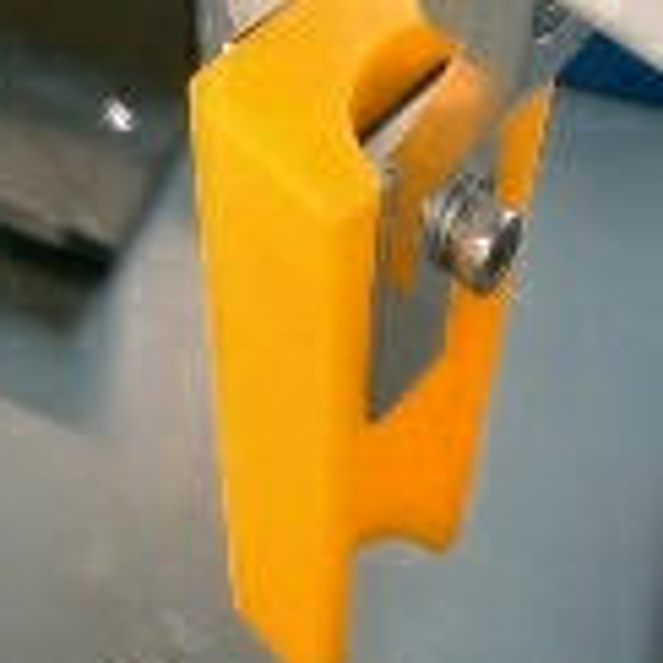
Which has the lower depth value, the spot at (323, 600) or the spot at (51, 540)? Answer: the spot at (323, 600)
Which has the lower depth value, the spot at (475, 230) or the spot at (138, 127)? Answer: the spot at (475, 230)
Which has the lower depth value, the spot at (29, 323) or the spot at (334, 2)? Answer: the spot at (334, 2)
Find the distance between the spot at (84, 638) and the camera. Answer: roughly 23.8 cm
